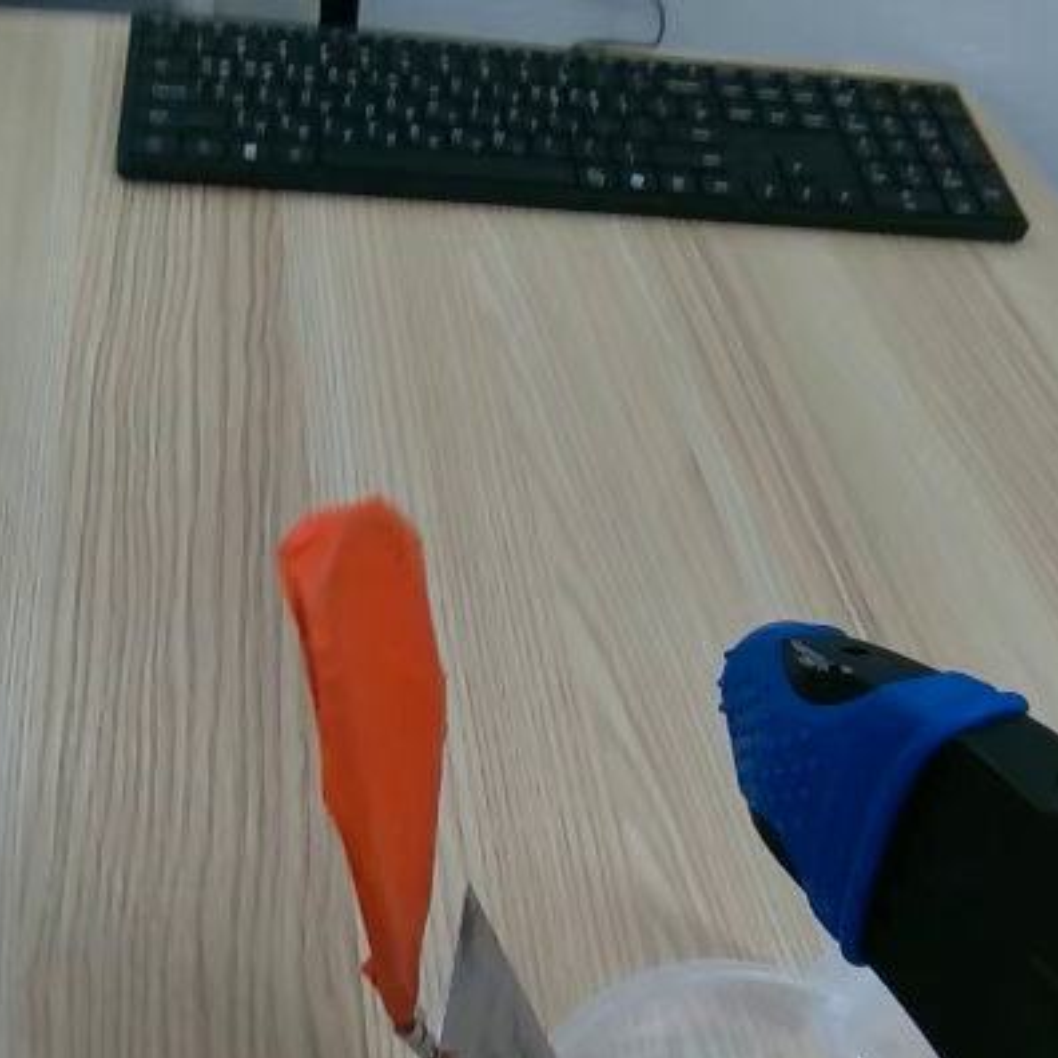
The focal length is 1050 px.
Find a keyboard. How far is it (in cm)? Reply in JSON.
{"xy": [239, 105], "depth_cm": 46.0}
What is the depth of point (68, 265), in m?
0.405
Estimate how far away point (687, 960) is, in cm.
27.0
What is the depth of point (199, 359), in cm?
38.1
